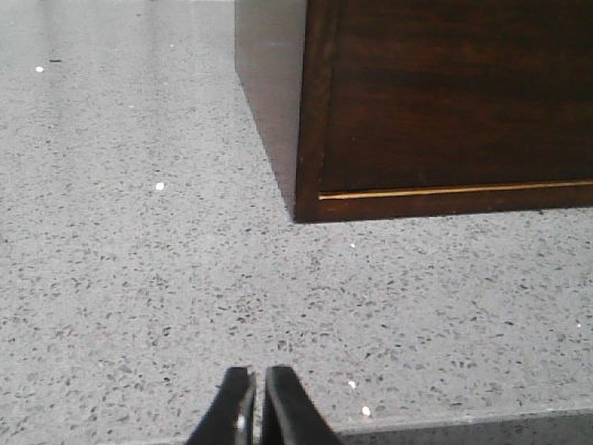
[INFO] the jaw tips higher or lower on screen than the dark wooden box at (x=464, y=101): lower
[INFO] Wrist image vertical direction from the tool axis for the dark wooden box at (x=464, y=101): up
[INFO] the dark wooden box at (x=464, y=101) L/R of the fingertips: right
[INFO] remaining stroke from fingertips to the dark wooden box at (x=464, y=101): 146 millimetres
